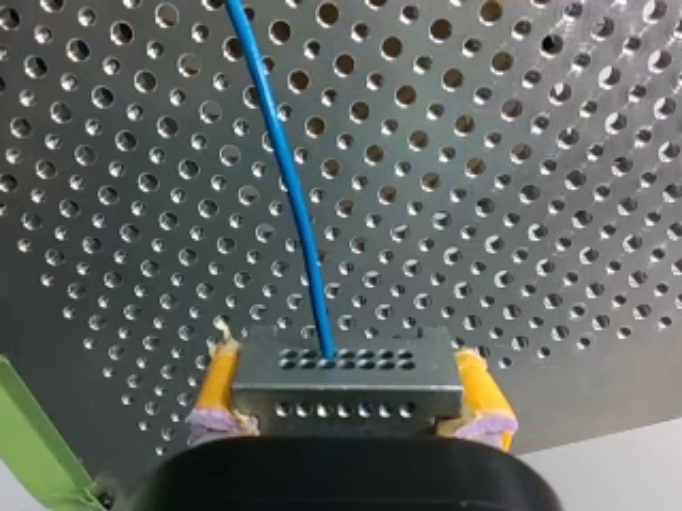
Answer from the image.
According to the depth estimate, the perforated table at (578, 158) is eleven inches from the camera.
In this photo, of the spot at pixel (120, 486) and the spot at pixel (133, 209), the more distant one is the spot at pixel (120, 486).
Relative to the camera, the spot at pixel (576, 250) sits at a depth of twelve inches.
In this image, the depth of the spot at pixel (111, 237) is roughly twelve inches.
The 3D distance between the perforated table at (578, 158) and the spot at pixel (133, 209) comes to eight inches.
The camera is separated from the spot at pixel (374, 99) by eleven inches.
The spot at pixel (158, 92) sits eleven inches from the camera.
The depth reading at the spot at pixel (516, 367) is thirteen inches.
